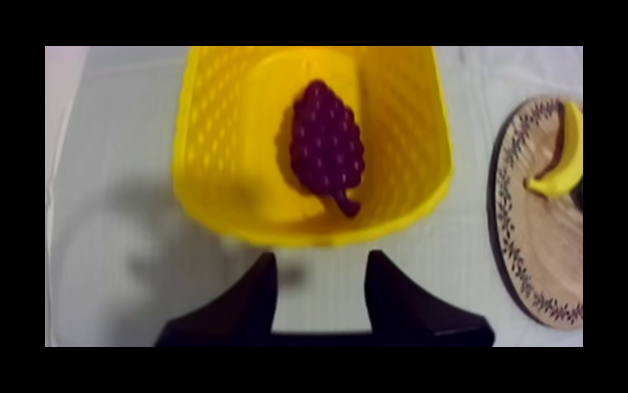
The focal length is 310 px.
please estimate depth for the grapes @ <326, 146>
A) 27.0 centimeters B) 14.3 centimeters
A
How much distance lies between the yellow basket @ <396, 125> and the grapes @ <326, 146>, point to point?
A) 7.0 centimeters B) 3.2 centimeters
A
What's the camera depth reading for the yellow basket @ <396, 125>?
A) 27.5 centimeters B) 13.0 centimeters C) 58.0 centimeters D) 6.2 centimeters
A
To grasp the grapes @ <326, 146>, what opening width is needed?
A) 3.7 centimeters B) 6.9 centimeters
B
